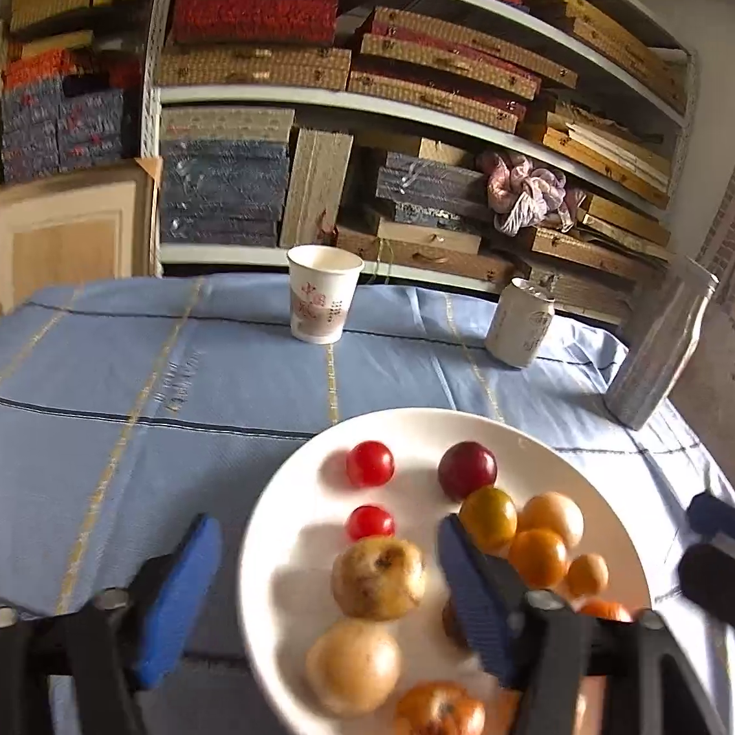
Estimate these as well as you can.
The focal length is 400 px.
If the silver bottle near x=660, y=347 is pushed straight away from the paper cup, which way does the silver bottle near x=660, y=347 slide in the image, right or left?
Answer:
right
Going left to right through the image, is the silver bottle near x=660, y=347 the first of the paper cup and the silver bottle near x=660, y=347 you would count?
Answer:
no
